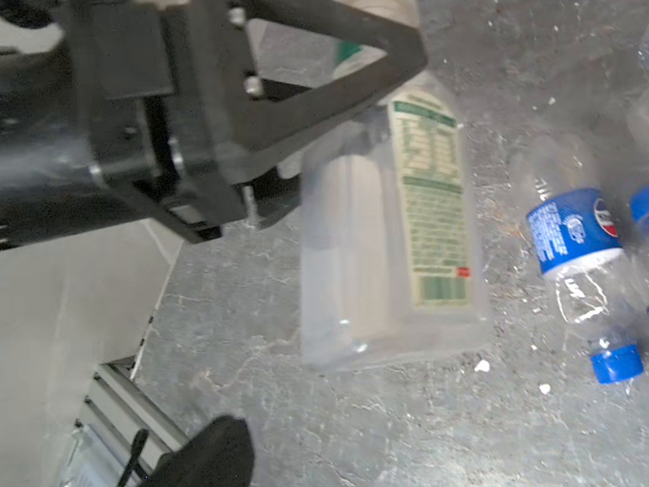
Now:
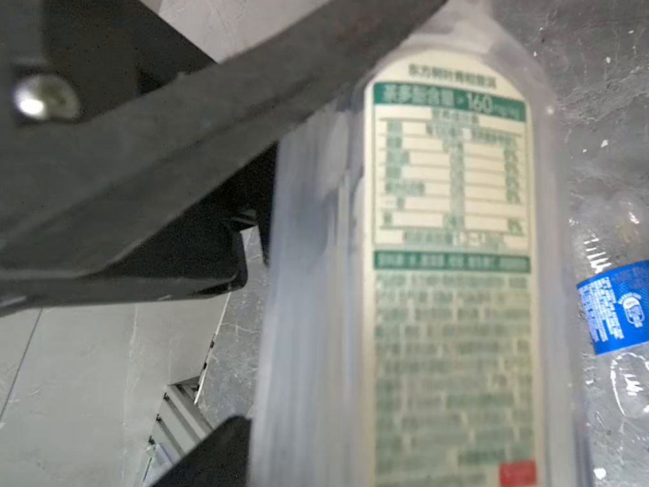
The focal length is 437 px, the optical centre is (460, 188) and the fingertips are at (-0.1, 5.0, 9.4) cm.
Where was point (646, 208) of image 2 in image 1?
[588, 151]
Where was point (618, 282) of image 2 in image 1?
[562, 206]
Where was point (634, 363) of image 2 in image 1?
[575, 274]
